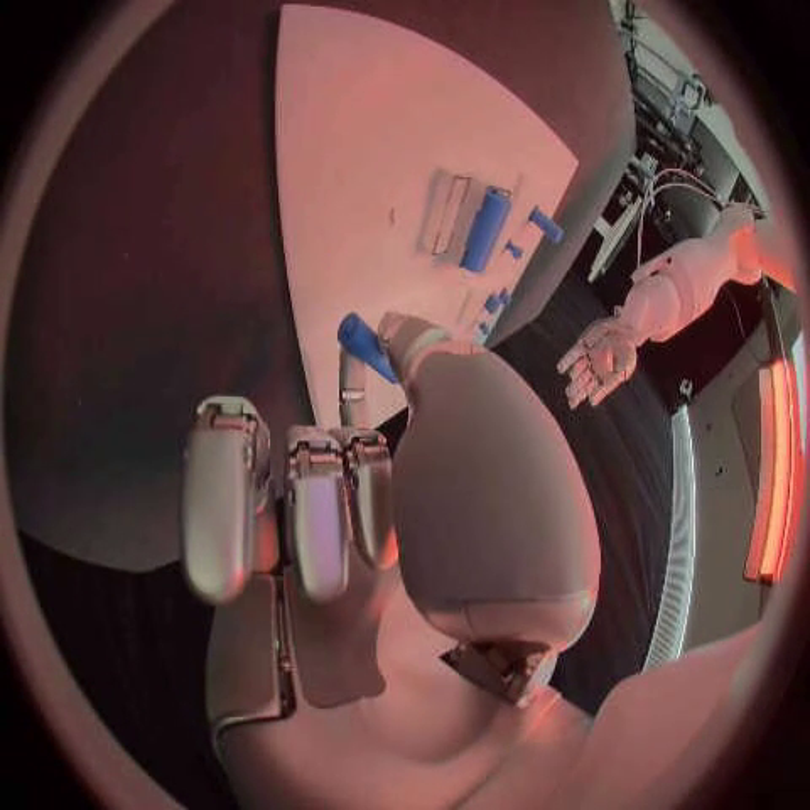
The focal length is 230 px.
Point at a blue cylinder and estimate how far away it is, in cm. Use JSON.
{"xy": [496, 206], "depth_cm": 14.7}
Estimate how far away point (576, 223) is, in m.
0.353
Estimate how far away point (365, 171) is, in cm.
10.3
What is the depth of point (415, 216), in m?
0.148
